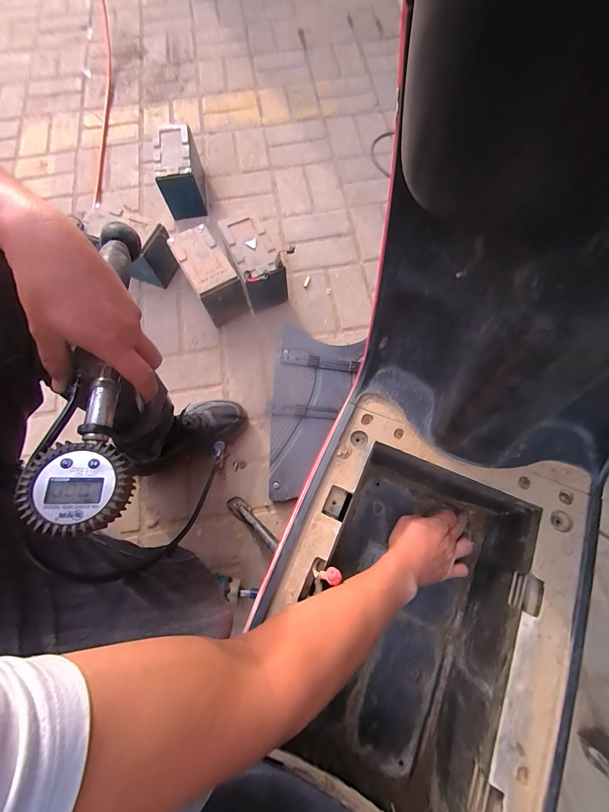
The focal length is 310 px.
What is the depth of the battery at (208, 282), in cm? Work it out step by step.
Edges: (184, 230), (237, 317)
Real span ~ 25.0 cm
Span in pixels = sqrt((237 - 184)**2 + (317 - 230)**2) = 102 px
Distance = focal length * real span / span in pixels = 310 * 25.0 / 102 = 76.0 cm
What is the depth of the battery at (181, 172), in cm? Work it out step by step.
Edges: (172, 124), (186, 219)
Real span ~ 27.5 cm
Span in pixels = sqrt((186 - 172)**2 + (219 - 124)**2) = 96 px
Distance = focal length * real span / span in pixels = 310 * 27.5 / 96 = 88.8 cm
